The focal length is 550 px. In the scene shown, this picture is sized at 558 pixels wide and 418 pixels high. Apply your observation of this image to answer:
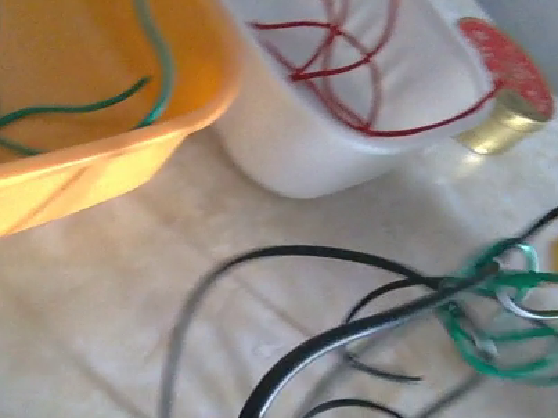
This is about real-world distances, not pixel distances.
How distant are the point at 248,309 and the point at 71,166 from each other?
0.369 ft

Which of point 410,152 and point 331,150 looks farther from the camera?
point 410,152

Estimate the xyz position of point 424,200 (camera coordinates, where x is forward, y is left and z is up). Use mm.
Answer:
(350, -90, 5)

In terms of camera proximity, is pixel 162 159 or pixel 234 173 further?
pixel 234 173

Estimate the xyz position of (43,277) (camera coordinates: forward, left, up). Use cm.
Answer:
(20.0, 9.0, -2.6)

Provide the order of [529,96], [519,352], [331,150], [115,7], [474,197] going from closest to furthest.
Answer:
[331,150]
[115,7]
[519,352]
[474,197]
[529,96]

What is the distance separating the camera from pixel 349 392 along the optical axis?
245 millimetres

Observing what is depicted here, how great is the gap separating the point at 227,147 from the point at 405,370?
141mm

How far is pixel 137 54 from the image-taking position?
259 mm

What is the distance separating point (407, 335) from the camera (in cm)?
28.3

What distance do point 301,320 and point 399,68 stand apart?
0.609 feet

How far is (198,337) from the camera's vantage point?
0.725 feet

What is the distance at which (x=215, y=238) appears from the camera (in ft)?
0.83

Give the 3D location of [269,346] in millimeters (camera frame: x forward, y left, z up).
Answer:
(236, 4, -60)

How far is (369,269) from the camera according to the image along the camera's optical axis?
0.29 m

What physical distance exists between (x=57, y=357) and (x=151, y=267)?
5.5 cm

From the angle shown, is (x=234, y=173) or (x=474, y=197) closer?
(x=234, y=173)

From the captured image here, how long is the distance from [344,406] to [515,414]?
0.11 m

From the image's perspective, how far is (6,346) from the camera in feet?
0.59

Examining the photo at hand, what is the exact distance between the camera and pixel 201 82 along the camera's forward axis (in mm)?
230

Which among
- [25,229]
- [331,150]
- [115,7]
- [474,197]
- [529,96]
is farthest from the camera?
[529,96]

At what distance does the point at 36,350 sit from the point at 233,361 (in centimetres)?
7.9

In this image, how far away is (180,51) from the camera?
239 millimetres
